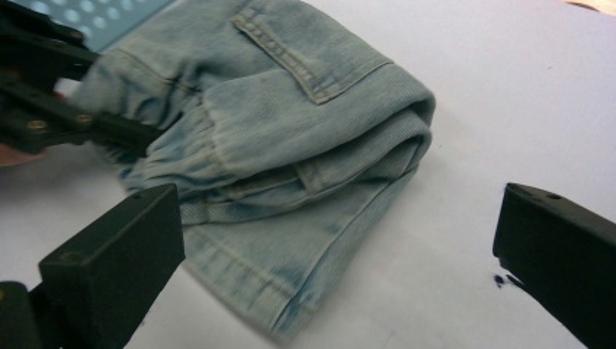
Question: Seen from the camera, which is farther off, pixel <301, 295> or pixel <538, 140>? Reply in plain English.
Answer: That would be pixel <538, 140>.

Question: If you measured from the camera, would pixel <483, 141> or pixel <161, 333> be closer? Reply in plain English.
Answer: pixel <161, 333>

Question: How far is pixel <374, 67> from me, looking through this camera? Reply in plain English.
Answer: 17.7 centimetres or so.

Question: Q: distance between pixel <161, 333> and pixel <483, 141>? Reply in plain English.
Answer: 22.3 centimetres or so.

